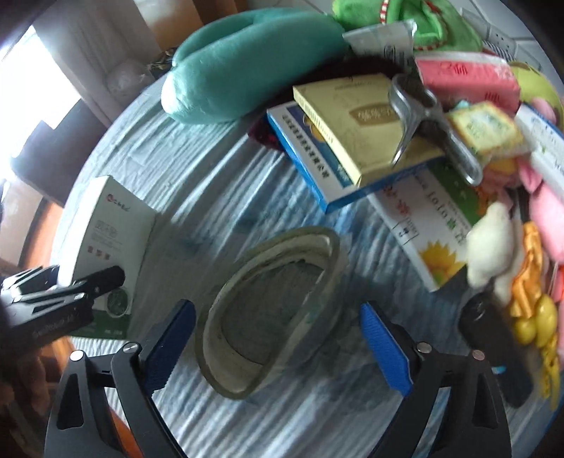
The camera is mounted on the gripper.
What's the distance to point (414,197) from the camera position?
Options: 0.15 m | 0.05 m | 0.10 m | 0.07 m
0.15 m
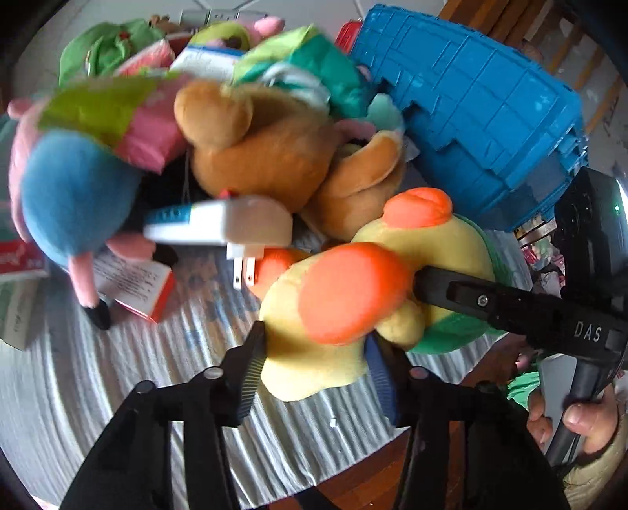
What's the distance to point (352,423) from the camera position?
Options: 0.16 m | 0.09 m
0.16 m
